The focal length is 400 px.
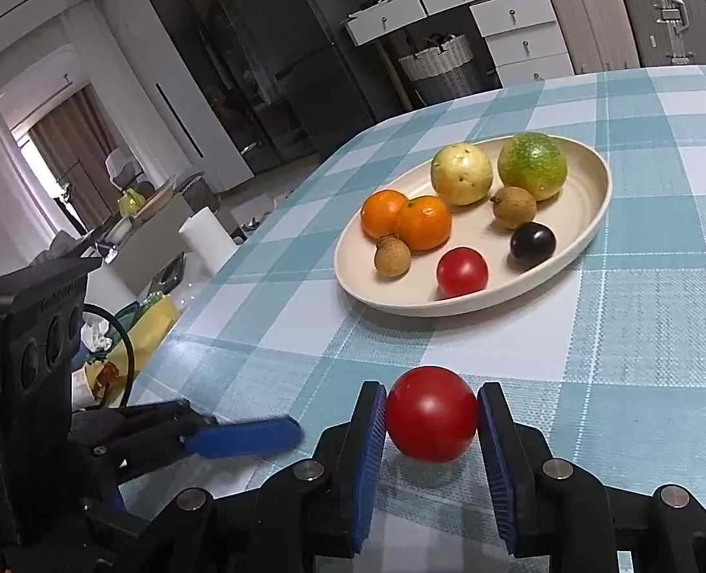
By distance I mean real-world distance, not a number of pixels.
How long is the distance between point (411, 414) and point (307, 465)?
0.042 m

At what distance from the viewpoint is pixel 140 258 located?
3.792 ft

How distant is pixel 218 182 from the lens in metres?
3.226

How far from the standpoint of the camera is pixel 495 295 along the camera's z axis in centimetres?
17.6

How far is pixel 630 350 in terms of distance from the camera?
0.139 m

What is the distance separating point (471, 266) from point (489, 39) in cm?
166.7

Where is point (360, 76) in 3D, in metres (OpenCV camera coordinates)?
(-0.007, -1.096, 1.861)

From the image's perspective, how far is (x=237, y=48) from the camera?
7.115 feet

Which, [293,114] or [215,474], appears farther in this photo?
[293,114]

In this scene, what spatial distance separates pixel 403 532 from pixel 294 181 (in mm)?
2465

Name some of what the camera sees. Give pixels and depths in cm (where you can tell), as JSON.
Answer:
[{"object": "cream oval plate", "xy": [594, 206]}, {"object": "red tomato", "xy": [431, 415], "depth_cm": 11.0}, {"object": "fridge", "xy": [290, 43], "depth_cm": 184.7}]

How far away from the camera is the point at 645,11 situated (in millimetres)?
893

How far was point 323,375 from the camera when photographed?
0.237 m

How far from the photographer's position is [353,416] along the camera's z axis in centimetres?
10.2

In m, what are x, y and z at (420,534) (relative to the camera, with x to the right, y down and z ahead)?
(0.023, 0.099, 0.133)

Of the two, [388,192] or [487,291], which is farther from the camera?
[388,192]

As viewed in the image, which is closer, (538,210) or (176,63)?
(538,210)

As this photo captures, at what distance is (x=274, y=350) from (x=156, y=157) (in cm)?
336.1
